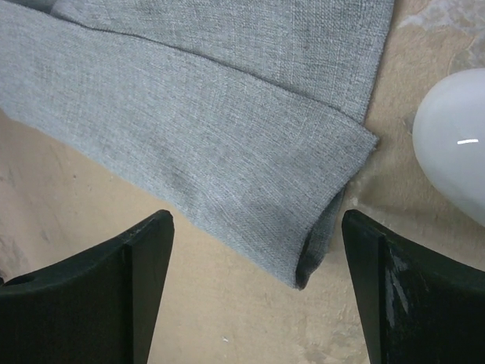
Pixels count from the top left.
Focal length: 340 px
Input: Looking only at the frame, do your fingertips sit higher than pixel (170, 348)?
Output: yes
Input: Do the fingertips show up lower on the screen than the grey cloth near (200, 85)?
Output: yes
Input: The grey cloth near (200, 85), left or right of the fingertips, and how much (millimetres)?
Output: left 30
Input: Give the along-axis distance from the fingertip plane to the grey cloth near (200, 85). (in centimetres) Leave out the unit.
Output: 6.8
